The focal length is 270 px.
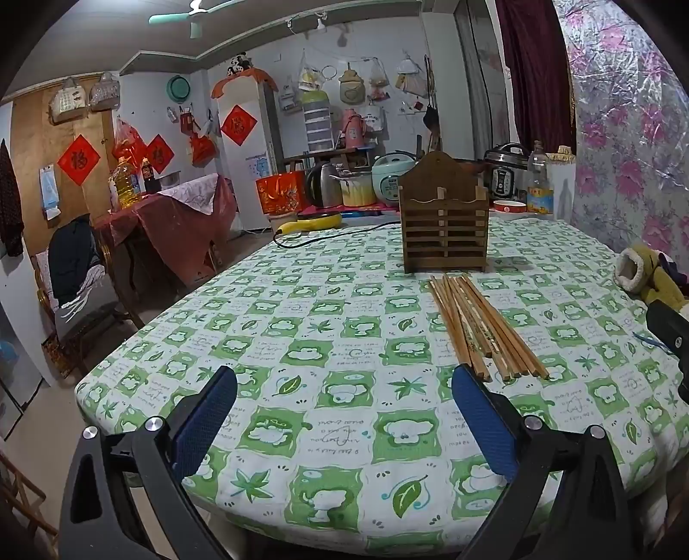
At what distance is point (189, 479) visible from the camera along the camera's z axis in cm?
12.5

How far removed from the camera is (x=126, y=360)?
0.805ft

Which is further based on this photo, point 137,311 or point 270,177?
point 270,177

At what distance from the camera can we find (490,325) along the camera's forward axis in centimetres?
25.8

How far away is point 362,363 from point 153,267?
2.230 m

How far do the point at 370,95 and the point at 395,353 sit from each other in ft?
8.726

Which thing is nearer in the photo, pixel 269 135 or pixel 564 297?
pixel 564 297

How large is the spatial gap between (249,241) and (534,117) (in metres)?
2.539

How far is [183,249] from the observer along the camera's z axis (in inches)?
58.01

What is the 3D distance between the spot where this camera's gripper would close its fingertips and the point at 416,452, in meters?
0.081

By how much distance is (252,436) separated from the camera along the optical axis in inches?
6.48

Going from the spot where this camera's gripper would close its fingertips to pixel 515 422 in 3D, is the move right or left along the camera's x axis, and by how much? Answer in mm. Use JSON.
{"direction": "right", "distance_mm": 55}

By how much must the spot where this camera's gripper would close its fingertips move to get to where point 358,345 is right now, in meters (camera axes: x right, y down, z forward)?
(0.013, 0.016, 0.130)

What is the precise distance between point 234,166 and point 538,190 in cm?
265.4

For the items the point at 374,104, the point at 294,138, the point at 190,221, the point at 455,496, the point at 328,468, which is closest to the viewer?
the point at 455,496

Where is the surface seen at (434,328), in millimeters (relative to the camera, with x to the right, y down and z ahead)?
(96, 37, 273)

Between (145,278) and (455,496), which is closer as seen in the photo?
(455,496)

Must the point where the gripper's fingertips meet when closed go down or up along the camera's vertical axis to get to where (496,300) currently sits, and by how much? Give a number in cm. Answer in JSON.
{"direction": "up", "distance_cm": 2.6}

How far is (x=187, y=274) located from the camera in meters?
1.549

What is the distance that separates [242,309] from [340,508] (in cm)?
29.9

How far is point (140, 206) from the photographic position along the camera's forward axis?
108.0cm

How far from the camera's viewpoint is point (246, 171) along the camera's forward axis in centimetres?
236.3

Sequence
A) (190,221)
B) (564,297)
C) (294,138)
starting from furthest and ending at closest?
1. (294,138)
2. (190,221)
3. (564,297)

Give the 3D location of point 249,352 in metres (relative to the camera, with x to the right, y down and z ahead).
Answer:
(-0.102, 0.062, 0.263)

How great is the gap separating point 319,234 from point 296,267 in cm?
28.7

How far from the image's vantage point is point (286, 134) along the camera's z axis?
2373 mm

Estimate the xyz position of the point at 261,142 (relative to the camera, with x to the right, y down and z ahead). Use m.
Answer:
(-0.816, -1.457, 2.163)
